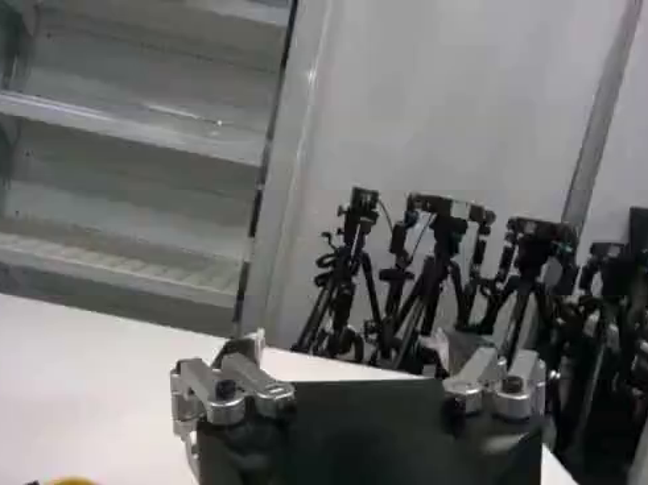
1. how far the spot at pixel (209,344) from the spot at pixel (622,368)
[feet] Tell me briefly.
Around 3.6 feet.
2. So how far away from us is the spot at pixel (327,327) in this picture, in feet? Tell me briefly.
It's 3.9 feet away.
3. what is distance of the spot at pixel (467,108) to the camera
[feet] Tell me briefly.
5.2 feet, roughly.
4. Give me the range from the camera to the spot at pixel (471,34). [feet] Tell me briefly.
Roughly 5.1 feet.
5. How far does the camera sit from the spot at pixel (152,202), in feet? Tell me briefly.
Somewhere near 4.8 feet.
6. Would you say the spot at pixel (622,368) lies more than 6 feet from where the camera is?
no
